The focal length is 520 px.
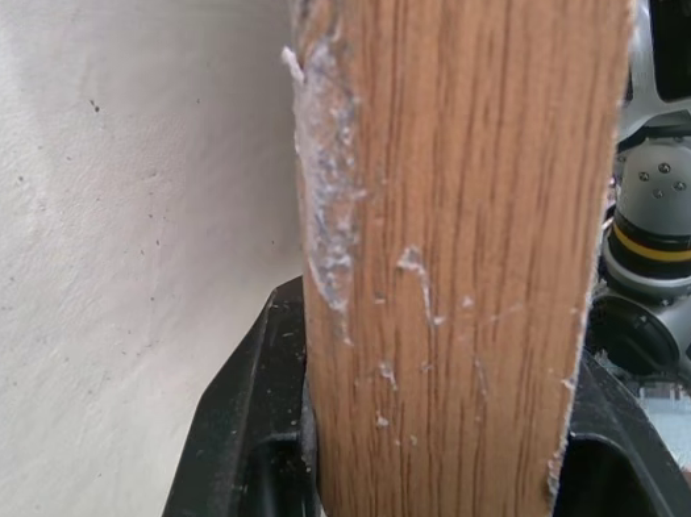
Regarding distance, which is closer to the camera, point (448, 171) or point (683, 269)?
point (448, 171)

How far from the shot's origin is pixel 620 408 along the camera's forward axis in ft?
0.208

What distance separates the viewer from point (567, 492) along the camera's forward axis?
0.061m

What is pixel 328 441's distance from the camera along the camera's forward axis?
6.1 cm

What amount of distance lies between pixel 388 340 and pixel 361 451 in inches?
0.57

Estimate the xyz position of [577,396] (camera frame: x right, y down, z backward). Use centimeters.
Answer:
(2.9, 1.7, -6.3)

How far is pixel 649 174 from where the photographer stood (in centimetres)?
25.1

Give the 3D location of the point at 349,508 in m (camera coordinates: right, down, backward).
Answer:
(0.000, 0.030, -0.062)

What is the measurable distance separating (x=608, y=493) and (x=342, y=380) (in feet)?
0.113

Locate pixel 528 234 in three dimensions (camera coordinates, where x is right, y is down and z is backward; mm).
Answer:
(18, -2, -51)

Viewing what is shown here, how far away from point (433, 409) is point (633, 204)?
26.1cm

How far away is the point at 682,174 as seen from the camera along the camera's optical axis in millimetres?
242

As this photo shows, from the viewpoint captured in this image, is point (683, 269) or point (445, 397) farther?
point (683, 269)

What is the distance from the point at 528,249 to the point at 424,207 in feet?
0.036

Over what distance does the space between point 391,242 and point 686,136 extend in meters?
0.239

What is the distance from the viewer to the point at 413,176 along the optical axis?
0.051 m

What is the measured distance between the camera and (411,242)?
0.171 ft

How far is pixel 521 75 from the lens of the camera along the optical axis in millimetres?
48

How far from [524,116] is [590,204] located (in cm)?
1.1

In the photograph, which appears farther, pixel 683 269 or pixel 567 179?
pixel 683 269

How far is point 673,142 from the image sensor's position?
9.26 inches
